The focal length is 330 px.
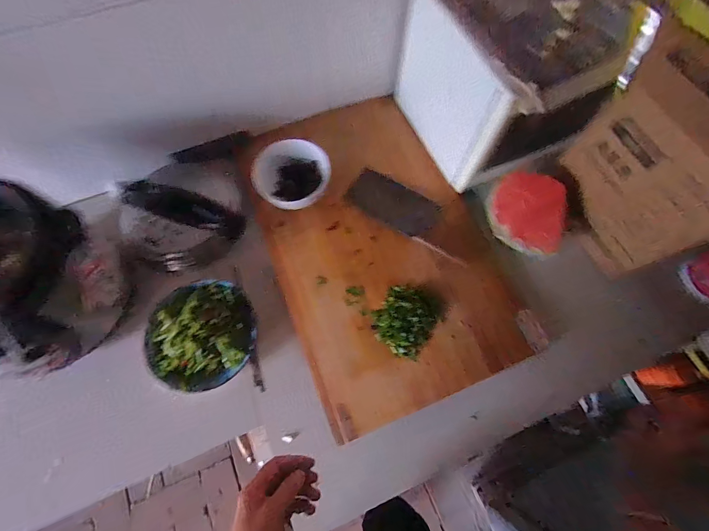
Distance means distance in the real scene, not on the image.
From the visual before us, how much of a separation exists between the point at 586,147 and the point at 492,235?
0.726 feet

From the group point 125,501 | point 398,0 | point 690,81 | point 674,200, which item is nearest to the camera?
point 690,81

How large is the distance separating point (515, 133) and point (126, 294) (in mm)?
860

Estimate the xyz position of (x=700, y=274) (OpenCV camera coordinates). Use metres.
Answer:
(0.684, 0.018, 0.657)

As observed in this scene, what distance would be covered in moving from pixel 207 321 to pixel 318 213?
0.298m

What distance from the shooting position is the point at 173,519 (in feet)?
3.780

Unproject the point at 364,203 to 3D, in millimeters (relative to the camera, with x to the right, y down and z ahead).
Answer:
(22, -135, 721)

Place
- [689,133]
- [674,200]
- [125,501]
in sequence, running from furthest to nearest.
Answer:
[125,501]
[674,200]
[689,133]

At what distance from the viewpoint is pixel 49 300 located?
1.624 feet

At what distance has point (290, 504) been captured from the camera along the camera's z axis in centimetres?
37.8

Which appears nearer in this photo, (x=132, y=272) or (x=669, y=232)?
(x=669, y=232)

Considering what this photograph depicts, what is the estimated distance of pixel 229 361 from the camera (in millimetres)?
600

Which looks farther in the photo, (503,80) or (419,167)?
(419,167)

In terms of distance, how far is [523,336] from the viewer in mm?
625

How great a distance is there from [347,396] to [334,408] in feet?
0.099

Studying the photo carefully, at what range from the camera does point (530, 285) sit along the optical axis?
2.105 feet

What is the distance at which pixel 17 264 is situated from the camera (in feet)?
1.549

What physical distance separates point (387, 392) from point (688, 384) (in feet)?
2.241

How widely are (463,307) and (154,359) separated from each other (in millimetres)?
573

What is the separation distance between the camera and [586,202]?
2.126ft

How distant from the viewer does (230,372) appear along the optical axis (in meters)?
0.604

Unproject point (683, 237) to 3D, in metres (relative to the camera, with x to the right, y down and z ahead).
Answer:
(0.522, -0.045, 0.527)
